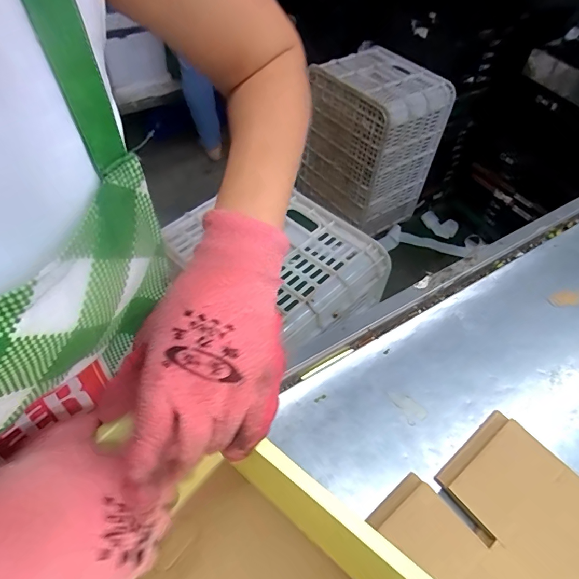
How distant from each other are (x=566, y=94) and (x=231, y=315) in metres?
1.716

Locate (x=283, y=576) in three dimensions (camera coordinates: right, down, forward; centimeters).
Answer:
(-0.5, 20.5, 29.5)

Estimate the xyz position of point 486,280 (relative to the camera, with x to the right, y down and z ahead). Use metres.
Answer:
(0.257, -0.012, 0.539)

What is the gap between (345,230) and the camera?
35.32 inches

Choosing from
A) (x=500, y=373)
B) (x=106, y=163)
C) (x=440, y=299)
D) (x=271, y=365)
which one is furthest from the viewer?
(x=440, y=299)

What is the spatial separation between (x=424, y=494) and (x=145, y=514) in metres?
0.252

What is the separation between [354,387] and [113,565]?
278 mm

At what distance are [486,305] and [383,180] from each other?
3.755 feet

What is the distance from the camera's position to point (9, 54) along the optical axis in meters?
0.139

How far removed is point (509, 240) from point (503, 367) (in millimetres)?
181

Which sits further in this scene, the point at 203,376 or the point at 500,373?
the point at 500,373

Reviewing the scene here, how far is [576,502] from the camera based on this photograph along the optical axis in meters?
0.349

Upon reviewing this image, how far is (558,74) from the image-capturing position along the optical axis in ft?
4.879

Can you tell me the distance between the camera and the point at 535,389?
0.437 meters

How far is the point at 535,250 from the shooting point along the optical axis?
0.584 metres

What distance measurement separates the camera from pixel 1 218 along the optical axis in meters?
0.141

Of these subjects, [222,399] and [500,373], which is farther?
[500,373]

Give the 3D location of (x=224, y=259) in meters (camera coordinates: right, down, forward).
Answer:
(-0.036, -0.016, 0.227)

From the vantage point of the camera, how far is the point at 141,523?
20.3 centimetres

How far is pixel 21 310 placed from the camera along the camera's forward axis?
138mm

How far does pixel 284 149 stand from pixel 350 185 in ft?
4.507

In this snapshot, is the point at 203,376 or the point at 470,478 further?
the point at 470,478

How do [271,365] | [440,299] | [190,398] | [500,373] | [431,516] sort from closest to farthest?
[190,398] → [271,365] → [431,516] → [500,373] → [440,299]
